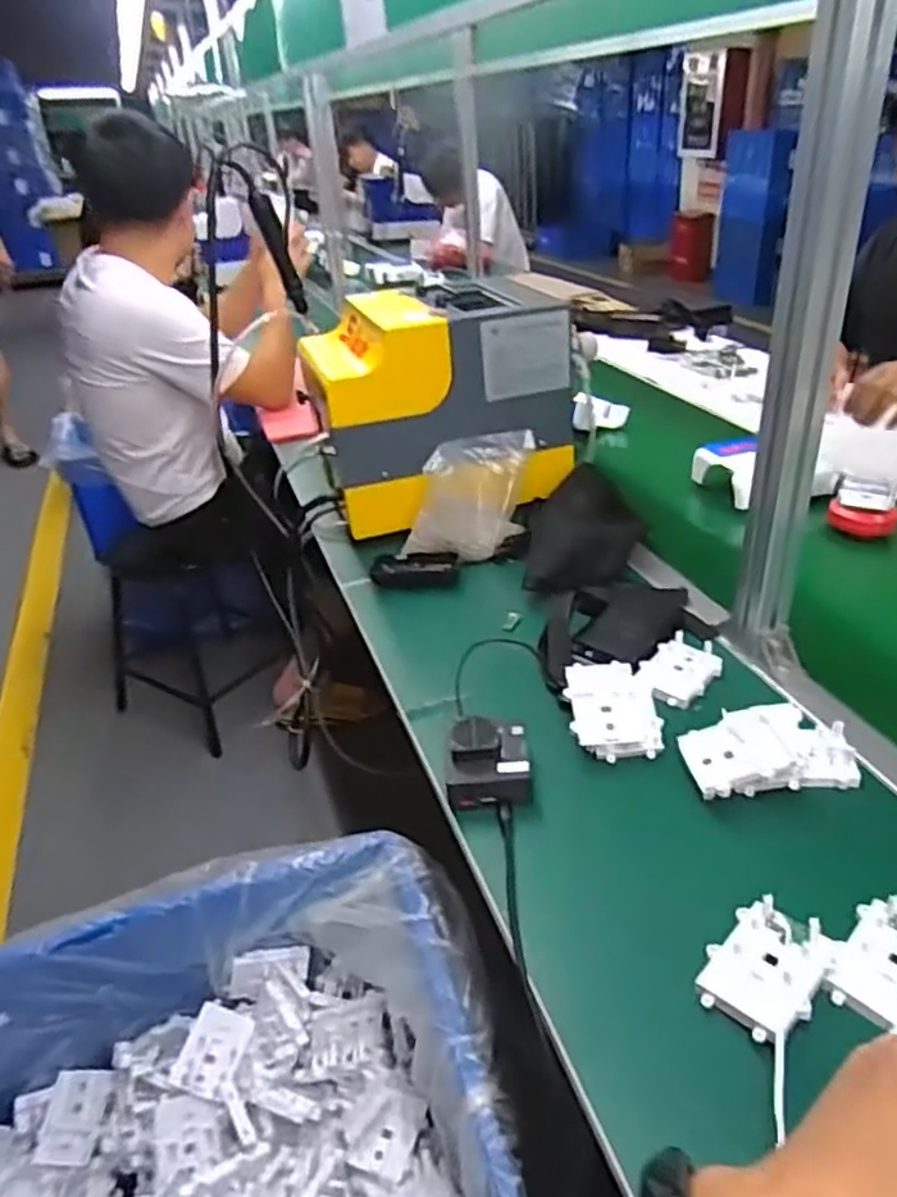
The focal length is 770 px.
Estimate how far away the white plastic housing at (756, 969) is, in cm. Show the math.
Opposite edges: (814, 918), (754, 1041)
True size ≈ 9.1 cm
Size in the image = √((814 - 754)² + (1041 - 918)²) = 137 px
Distance from the camera = focal length × true size / size in the image = 770 × 9.1 / 137 = 51.1 cm
